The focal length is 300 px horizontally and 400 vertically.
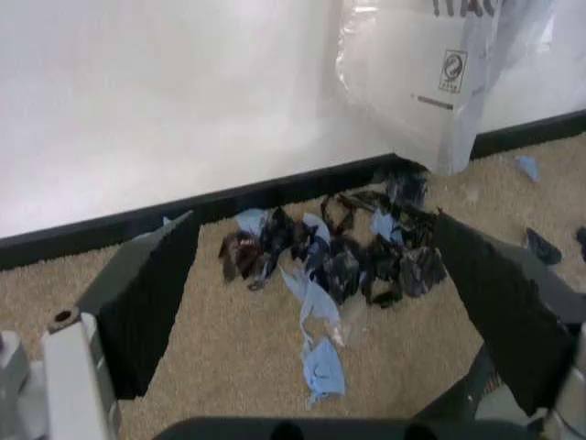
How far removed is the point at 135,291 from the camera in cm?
8.1

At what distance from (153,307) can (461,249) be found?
10.5cm

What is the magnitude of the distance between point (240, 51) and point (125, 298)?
29.5 centimetres

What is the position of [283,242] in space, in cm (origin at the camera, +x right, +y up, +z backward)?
(-1.4, -2.6, -47.6)

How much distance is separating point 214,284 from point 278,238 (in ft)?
0.369

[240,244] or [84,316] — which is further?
[240,244]

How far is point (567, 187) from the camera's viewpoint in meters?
0.579

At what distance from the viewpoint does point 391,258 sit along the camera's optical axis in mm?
483

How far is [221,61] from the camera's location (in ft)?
1.079

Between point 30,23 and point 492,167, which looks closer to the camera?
point 30,23

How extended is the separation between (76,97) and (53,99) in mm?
21

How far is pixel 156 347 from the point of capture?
0.091 meters

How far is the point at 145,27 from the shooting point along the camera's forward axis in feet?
0.936

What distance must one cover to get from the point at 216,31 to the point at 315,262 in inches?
10.75

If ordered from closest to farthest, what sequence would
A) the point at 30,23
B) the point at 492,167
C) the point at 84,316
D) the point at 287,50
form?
the point at 84,316, the point at 30,23, the point at 287,50, the point at 492,167

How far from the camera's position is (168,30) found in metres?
0.293

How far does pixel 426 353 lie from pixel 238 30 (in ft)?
1.330

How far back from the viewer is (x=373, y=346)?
0.430 m

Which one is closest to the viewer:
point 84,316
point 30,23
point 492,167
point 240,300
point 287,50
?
point 84,316

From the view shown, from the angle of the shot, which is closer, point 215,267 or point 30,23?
point 30,23

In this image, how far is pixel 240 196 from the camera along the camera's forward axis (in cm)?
47.4

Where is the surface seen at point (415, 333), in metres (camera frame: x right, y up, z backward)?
(0.184, -0.126, -0.442)

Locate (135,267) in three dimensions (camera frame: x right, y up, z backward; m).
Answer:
(-0.045, -0.010, -0.085)
